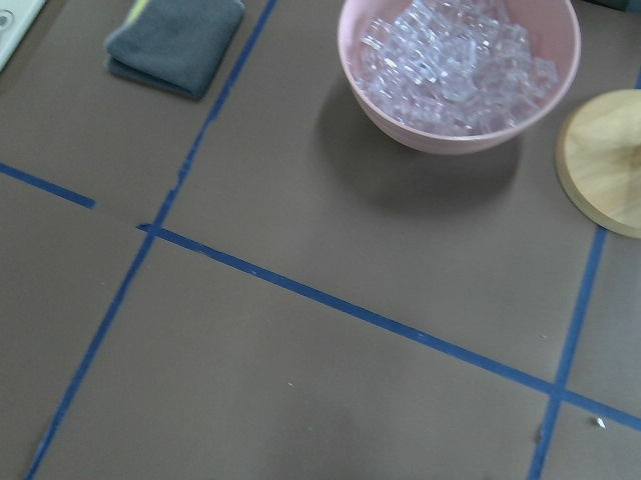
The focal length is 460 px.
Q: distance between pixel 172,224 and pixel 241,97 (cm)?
15.5 cm
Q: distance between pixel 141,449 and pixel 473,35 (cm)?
48.9 cm
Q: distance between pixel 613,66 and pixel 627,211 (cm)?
16.6 cm
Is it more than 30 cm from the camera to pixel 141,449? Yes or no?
yes
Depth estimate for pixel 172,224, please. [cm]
46.2 cm
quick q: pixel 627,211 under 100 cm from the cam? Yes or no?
yes
